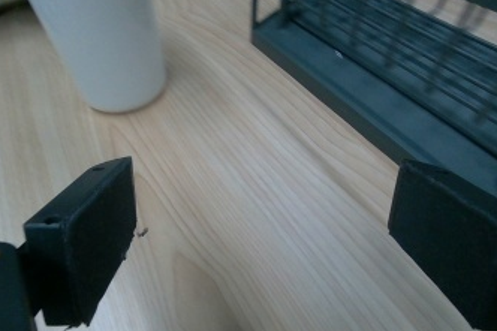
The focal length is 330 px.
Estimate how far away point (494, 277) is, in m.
0.06
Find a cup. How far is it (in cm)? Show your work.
Pixel: (99, 44)
Opposite edges: (58, 50), (156, 30)
Size in the image = √((156 − 58)² + (50 − 30)²) = 100 px
Real size ≈ 6.1 cm
Depth = focal length × real size / size in the image = 330 × 6.1 / 100 = 20.1 cm
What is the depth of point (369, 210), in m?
0.18
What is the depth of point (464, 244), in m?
0.07
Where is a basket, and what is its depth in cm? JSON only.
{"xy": [409, 65], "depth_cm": 21.2}
